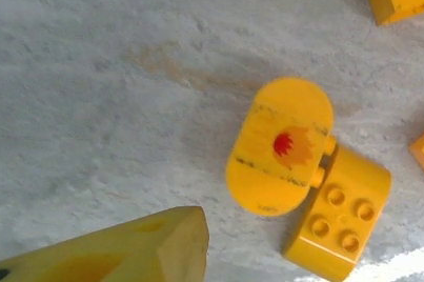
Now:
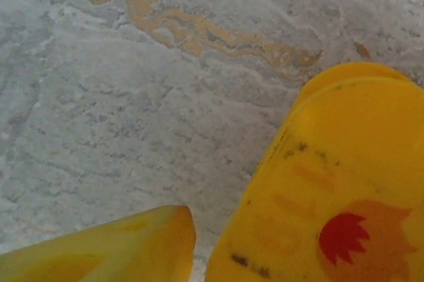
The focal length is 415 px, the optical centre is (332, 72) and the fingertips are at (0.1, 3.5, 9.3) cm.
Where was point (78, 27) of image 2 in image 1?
[140, 85]
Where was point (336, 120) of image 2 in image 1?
[273, 95]
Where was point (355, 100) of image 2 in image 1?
[280, 87]
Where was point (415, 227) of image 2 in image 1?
[311, 135]
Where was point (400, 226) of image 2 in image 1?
[305, 135]
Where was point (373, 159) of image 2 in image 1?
[290, 109]
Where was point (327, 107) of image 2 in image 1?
[270, 91]
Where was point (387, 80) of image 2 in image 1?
[294, 79]
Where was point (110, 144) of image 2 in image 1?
[159, 142]
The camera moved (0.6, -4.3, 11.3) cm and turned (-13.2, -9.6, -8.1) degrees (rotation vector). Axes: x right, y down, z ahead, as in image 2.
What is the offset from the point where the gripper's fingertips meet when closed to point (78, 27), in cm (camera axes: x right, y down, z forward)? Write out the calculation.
Match in image 1: (140, 85)
Lens distortion: small
With the camera's turn undone = (140, 85) rotated by (13.2, 9.6, 8.1) degrees = (222, -31)
Parallax in x = 222 - 78 = 144 px
Pixels from centre = 222 - 332 = -110 px
Depth = (focal length * move right - pixels from centre * move ahead) / parallax = (415 * 0.6 - (-110) * 11.3) / 144 = (249 - (-1243)) / 144 = 1492 / 144 = 10.4 cm
Right of the camera = (x - centre x) * depth / focal length = (78 - 332) * 10.4 / 415 = -6.4 cm
Down from the camera = (y - centre y) * depth / focal length = (27 - 72) * 10.4 / 415 = -1.1 cm
From the fingertips = (right, down, depth) - fingertips = (-6.4, -1.1, 10.4) - (0.1, 3.5, 9.3) = (-6.5, -4.6, 1.1) cm
Between the fingers? no
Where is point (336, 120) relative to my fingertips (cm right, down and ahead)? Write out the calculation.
Match in image 1: (273, 95)
Lens distortion: small
With the camera's turn undone = (273, 95) rotated by (13.2, 9.6, 8.1) degrees = (347, -5)
Parallax in y = -5 - 120 = -125 px
Pixels from centre = -5 - 72 = -77 px
Depth = (focal length * move down - pixels from centre * move ahead) / parallax = (415 * (-4.3) - (-77) * 11.3) / (-125) = (-1784.5 - (-870.1)) / (-125) = -914.4 / (-125) = 7.3 cm
Right of the camera = (x - centre x) * depth / focal length = (336 - 332) * 7.3 / 415 = 0.1 cm
Down from the camera = (y - centre y) * depth / focal length = (120 - 72) * 7.3 / 415 = 0.8 cm
From the fingertips = (right, down, depth) - fingertips = (0.1, 0.8, 7.3) - (0.1, 3.5, 9.3) = (0.0, -2.7, -2.0) cm
Between the fingers? no
